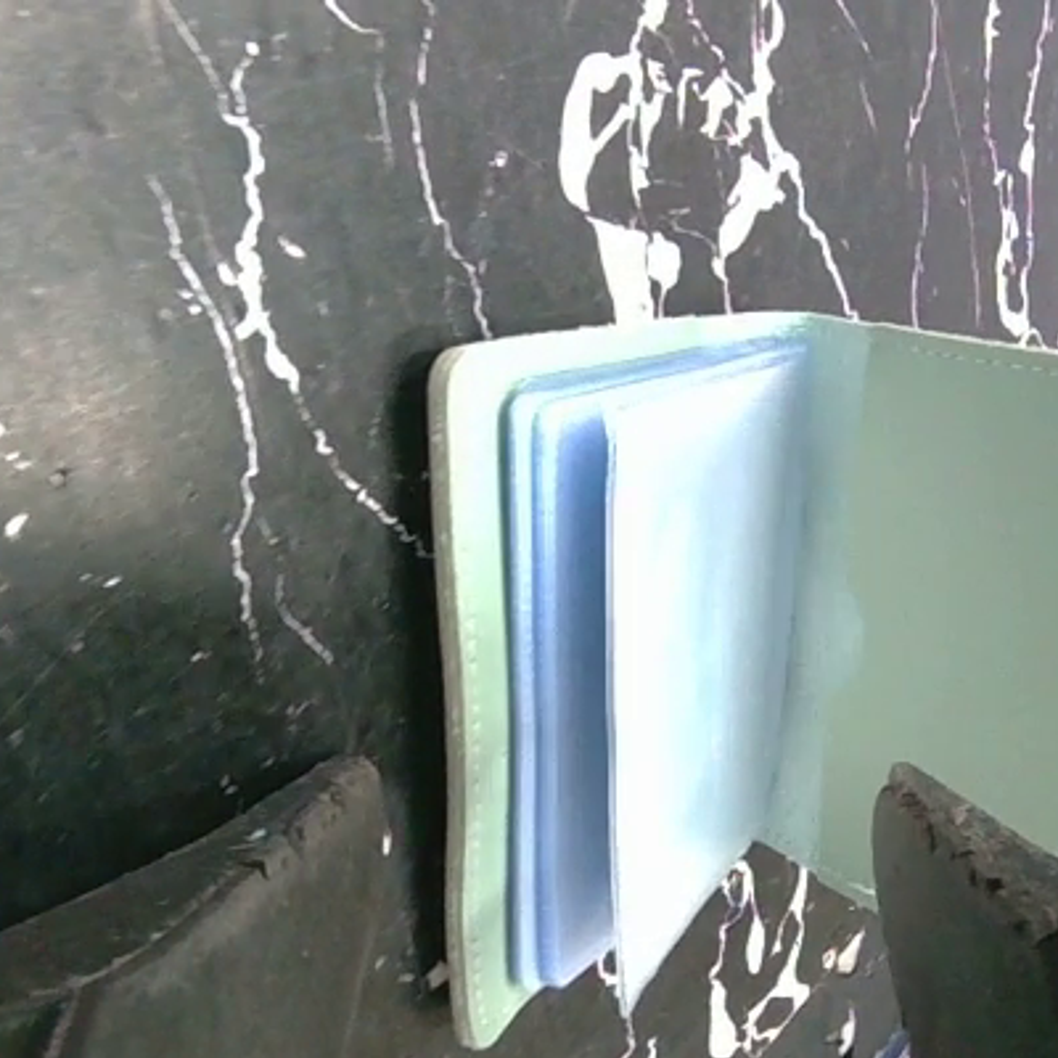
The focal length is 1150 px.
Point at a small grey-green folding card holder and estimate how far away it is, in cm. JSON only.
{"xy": [1011, 469], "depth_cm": 17.1}
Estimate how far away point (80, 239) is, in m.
0.106
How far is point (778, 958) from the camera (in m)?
0.266
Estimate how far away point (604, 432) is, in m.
0.156
